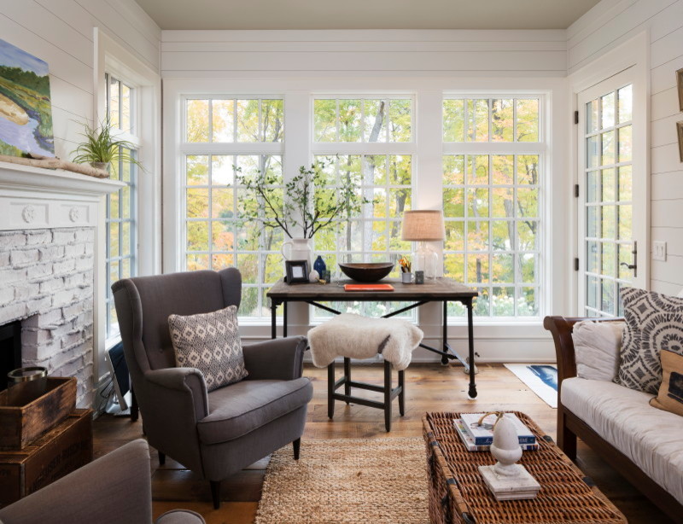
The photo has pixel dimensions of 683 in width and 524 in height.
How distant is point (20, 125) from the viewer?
7.30 ft

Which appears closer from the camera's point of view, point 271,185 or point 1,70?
point 1,70

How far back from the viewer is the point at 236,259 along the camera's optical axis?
422 centimetres

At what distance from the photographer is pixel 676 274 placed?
113 inches

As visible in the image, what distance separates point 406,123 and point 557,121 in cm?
131

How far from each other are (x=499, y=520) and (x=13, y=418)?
5.59ft

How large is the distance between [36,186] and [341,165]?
8.22 feet

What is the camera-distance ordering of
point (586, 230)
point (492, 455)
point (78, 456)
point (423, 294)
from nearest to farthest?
point (492, 455) < point (78, 456) < point (423, 294) < point (586, 230)

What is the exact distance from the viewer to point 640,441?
1.75 metres

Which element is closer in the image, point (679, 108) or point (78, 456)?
point (78, 456)

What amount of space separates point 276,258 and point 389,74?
1891mm

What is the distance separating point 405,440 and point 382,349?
52 cm

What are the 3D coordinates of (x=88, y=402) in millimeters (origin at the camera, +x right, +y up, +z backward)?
(-1539, -854, -2848)

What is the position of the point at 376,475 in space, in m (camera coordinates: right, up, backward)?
(0.17, -1.04, -2.28)

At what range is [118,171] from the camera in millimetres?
3543

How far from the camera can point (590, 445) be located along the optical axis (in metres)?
2.16

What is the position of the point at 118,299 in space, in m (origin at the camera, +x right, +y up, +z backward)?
(-1.08, -0.18, -2.27)

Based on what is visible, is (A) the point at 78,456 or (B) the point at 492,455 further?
(A) the point at 78,456

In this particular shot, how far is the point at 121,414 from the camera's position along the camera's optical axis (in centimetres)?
302

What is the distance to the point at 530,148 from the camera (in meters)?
4.17

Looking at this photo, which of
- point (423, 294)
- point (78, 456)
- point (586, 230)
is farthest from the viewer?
point (586, 230)

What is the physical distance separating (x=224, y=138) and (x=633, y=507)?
3823mm

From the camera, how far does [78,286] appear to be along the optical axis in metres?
2.72
